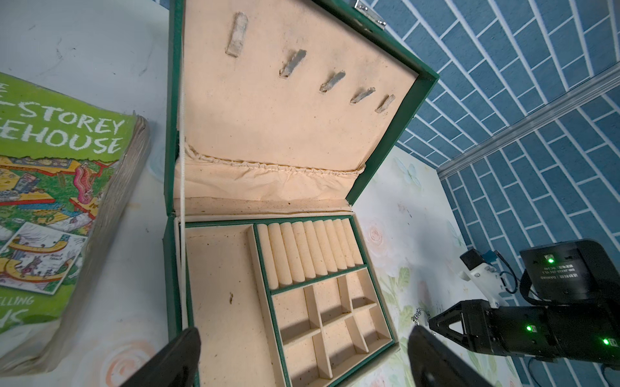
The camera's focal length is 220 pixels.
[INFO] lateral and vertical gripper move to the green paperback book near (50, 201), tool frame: left 187 mm and up 20 mm
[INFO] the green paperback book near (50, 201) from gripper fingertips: 205 mm
